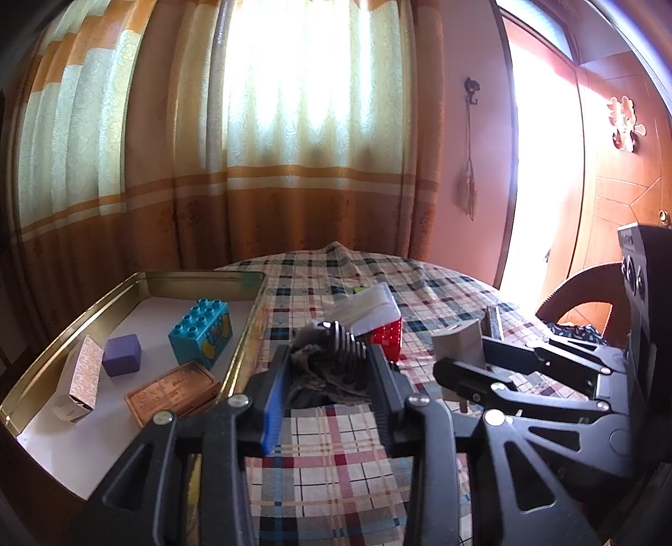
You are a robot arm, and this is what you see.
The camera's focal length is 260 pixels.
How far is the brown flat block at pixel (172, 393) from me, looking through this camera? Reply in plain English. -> Relative to the camera, the brown flat block at pixel (172, 393) sits at a depth of 148 mm.
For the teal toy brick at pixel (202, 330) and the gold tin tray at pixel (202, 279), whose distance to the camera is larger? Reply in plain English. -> Between the teal toy brick at pixel (202, 330) and the gold tin tray at pixel (202, 279), the more distant from the lens is the gold tin tray.
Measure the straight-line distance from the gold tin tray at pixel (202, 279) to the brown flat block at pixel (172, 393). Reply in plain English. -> Going straight from the gold tin tray at pixel (202, 279) to the brown flat block at pixel (172, 393) covers 181 mm.
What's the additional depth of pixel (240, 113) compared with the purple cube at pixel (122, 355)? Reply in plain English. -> From the camera, pixel (240, 113) is more distant than the purple cube at pixel (122, 355) by 387 mm.
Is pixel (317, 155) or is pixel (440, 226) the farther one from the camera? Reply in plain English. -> Between pixel (317, 155) and pixel (440, 226), the one lying at greater depth is pixel (440, 226).
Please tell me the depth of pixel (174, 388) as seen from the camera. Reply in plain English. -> The distance from the camera to pixel (174, 388) is 153 mm.
